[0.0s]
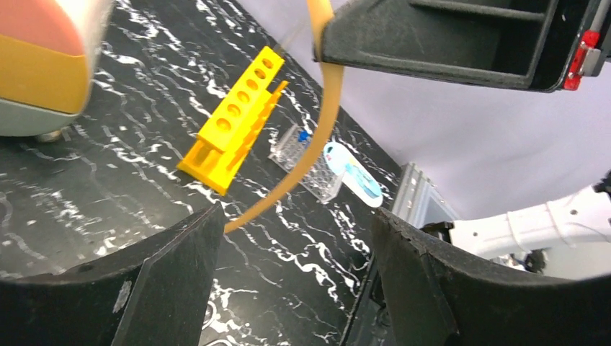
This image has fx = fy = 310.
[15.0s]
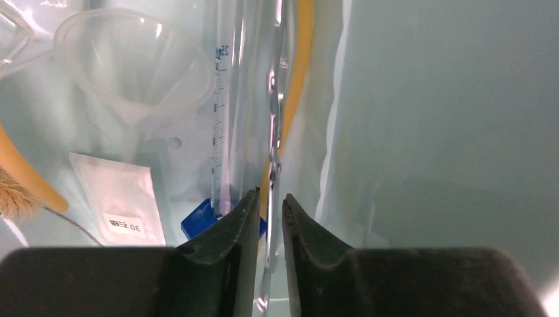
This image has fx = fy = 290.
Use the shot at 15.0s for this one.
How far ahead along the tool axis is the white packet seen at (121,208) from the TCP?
1.7 cm
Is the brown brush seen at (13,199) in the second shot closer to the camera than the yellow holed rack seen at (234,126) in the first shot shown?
yes
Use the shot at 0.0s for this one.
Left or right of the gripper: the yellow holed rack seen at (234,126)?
left
